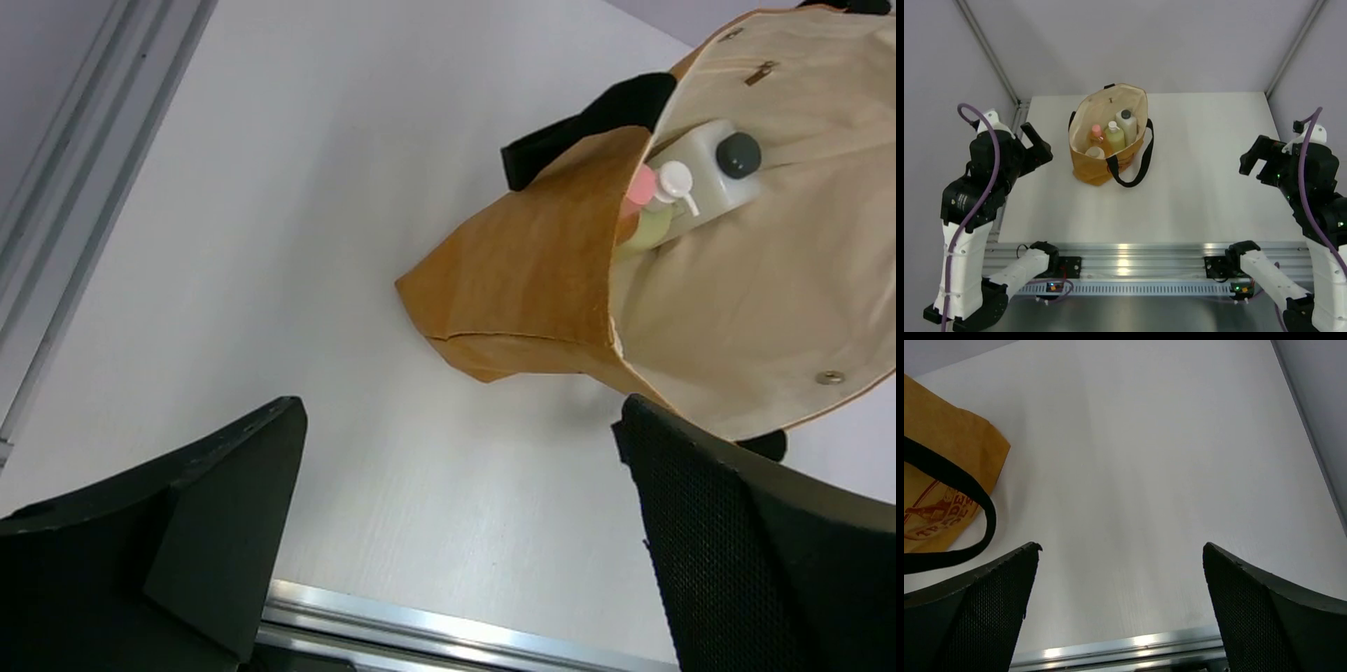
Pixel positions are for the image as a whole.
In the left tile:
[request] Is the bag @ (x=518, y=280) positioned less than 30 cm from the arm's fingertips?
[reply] Yes.
